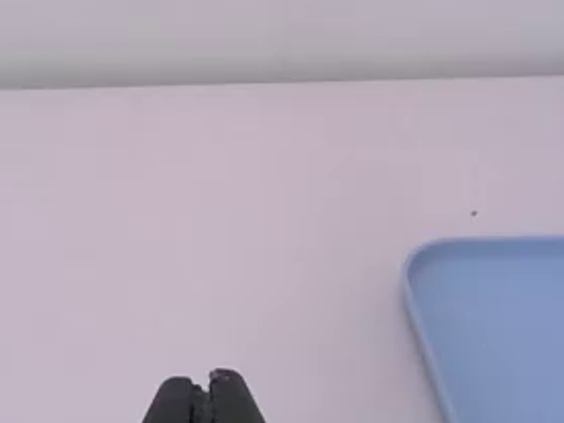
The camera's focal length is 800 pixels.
which is nearer, the surface at (414, 232) or the surface at (188, 365)
The surface at (188, 365).
which is nearer, the surface at (180, 78) or the surface at (237, 153)
The surface at (237, 153).
which is nearer, the surface at (336, 245) or the surface at (51, 21)
The surface at (336, 245).
